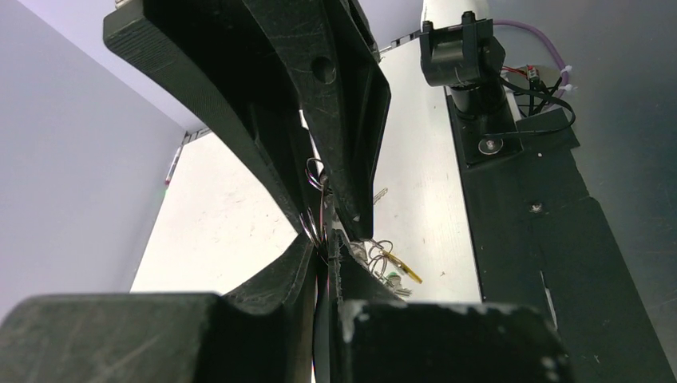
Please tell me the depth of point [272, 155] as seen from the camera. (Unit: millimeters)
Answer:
143 mm.
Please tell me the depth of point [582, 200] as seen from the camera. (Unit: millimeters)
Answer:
367 mm.
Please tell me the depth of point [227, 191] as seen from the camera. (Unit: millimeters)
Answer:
730 mm.
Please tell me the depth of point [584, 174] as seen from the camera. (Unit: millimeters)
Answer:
381 mm.
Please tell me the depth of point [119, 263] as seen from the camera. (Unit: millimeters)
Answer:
767 mm.
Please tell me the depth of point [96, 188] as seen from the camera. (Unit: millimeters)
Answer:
759 mm.
